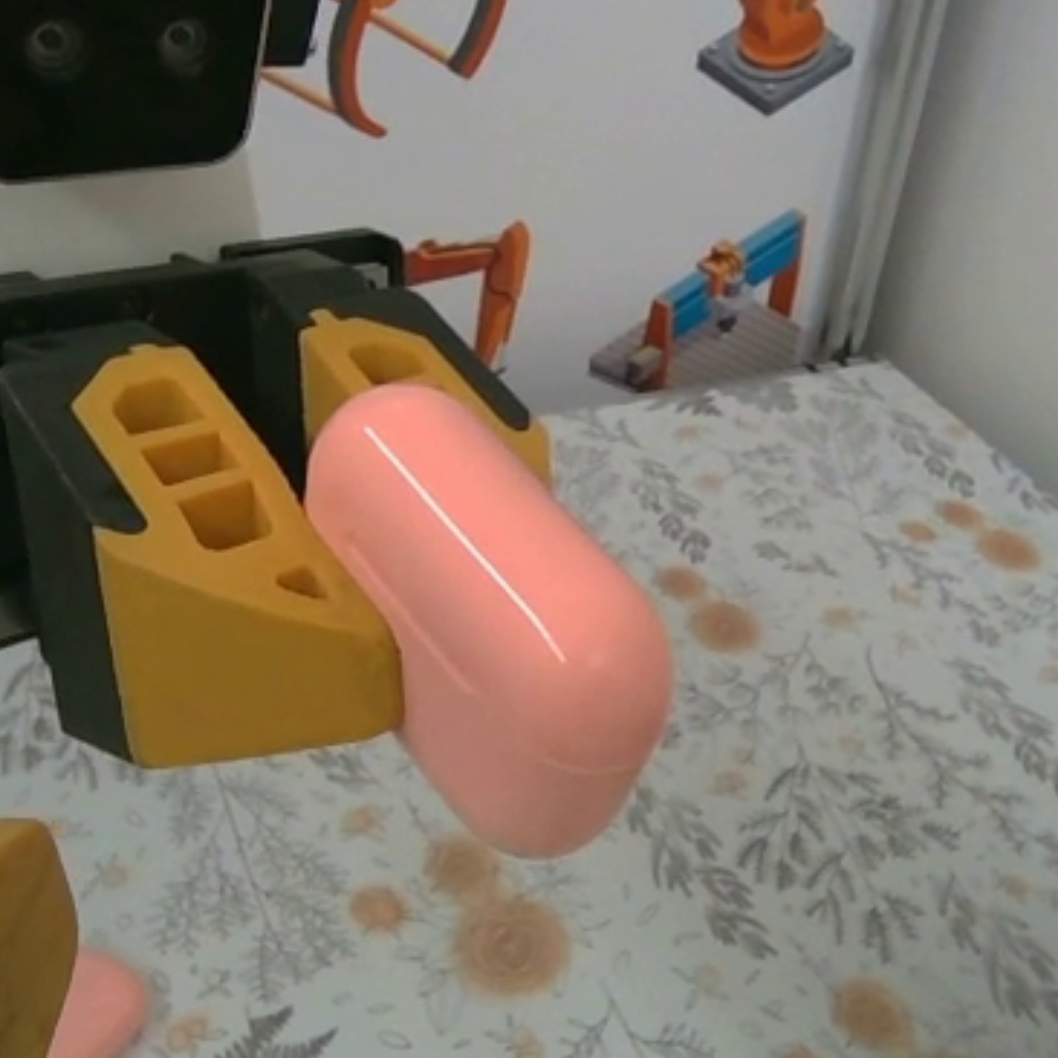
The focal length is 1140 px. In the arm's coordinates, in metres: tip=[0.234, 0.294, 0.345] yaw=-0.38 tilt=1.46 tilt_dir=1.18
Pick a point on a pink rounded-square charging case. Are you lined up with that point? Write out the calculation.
Pink rounded-square charging case: at (533, 646)
Where the gripper would land if lowered vertically: below the picture
Gap right in the picture ≈ -0.008 m
Gap up in the picture ≈ 0.034 m
Picture right, in the arm's axes = (cos(yaw), sin(yaw)) = (cos(-0.38), sin(-0.38)) = (0.929, -0.371)
Picture up, in the arm's axes = (-sin(yaw), cos(yaw)) = (0.371, 0.929)
Move = gap right · picture right + gap up · picture up = -0.008 · (0.929, -0.371) + 0.034 · (0.371, 0.929) = (0.005, 0.035) m
Target = tip + move = (0.234, 0.294) + (0.005, 0.035) = (0.239, 0.329) m
Distance to move = √(0.005² + 0.035²) = 0.035 m
Lined up (within 0.02 m)? 0.035 ≥ 0.02, so no
